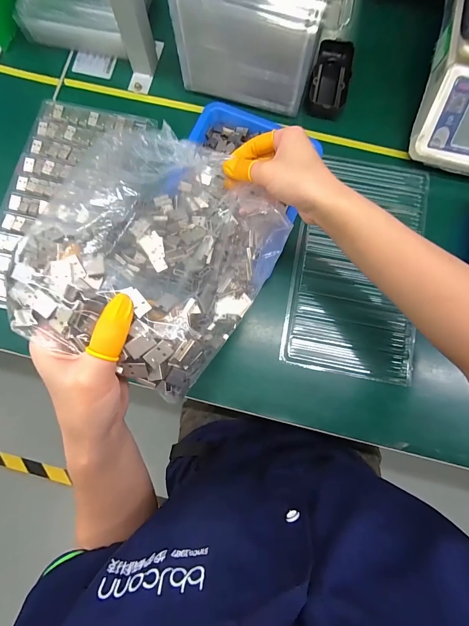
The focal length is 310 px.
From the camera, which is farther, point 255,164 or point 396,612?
point 255,164

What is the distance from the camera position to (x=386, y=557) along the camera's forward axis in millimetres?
187

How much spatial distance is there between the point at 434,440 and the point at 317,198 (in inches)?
12.94

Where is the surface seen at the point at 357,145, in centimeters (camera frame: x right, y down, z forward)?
(17.6, -24.0, 43.9)

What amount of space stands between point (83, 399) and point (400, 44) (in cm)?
65.5

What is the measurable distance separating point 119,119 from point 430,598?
557 millimetres

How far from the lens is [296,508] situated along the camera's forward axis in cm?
23.2

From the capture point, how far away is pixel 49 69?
0.453 metres

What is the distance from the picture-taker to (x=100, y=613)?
0.194m

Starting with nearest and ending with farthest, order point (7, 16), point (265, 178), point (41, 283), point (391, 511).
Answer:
point (41, 283), point (391, 511), point (265, 178), point (7, 16)

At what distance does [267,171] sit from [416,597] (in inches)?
12.33

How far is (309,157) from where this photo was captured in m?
0.271

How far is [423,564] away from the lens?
0.181 meters

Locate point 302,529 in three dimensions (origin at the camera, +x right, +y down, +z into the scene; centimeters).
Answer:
(4.6, 14.9, 21.0)

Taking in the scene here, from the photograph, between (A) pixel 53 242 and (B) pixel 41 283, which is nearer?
(B) pixel 41 283

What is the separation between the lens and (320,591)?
0.555 feet

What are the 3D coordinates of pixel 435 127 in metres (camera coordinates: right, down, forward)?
(0.257, -0.237, 0.390)

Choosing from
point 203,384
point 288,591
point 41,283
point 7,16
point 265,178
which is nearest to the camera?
point 288,591

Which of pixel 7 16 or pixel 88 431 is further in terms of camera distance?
pixel 7 16

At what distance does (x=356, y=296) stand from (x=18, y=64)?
616 mm

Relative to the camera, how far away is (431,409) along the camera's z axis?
38.9 cm

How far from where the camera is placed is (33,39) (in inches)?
17.86

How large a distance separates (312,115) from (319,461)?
45.9 cm
